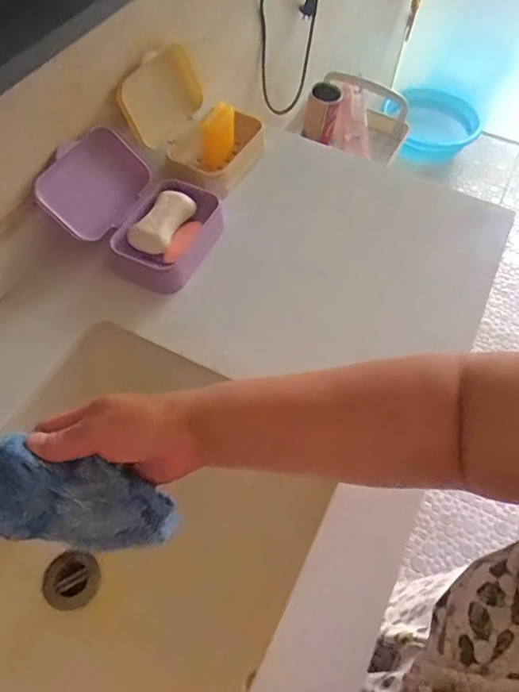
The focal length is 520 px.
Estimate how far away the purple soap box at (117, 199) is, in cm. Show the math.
Endpoints: (54, 153), (205, 256)
Physical size ≈ 20.0 cm
Apparent size = sqrt((205 - 54)^2 + (256 - 153)^2) = 183 px
Depth = focal length * physical size / apparent size = 520 * 20.0 / 183 = 56.8 cm
